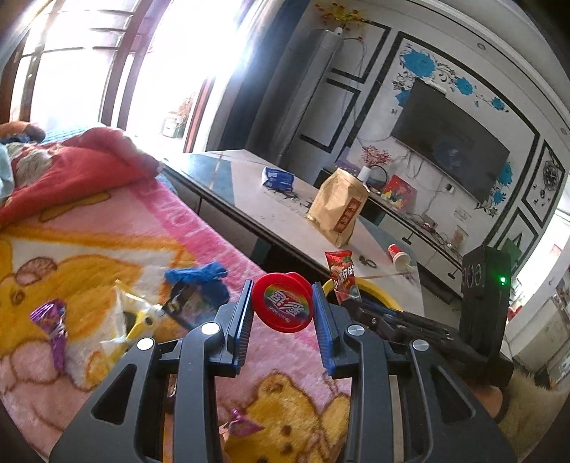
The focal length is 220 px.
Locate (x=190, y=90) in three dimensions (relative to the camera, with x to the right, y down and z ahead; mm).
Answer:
(-1158, -1772, 2104)

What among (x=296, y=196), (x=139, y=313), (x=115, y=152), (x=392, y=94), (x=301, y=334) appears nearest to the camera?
(x=139, y=313)

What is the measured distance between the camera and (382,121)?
6.229 feet

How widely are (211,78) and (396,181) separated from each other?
6.619ft

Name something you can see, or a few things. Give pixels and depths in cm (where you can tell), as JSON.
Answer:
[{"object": "purple candy wrapper", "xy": [53, 320]}, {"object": "red lid", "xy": [283, 303], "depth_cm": 10.2}]

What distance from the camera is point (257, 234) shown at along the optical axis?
0.753 m

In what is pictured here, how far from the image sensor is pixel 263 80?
1.612 m

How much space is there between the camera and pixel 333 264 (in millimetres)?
228

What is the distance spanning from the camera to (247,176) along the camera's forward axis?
3.424 ft

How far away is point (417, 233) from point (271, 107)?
1856mm

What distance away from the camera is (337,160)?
87.84 inches

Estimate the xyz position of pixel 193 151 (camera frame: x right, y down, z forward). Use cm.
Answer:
(-81.9, -74.9, 176.9)

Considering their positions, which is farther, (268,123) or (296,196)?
(268,123)

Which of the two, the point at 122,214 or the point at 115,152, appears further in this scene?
the point at 115,152

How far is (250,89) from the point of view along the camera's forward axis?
1.573m

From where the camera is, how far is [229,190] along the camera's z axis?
0.851 m

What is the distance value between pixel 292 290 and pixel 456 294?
245.3 cm

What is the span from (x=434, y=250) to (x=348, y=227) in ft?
4.847
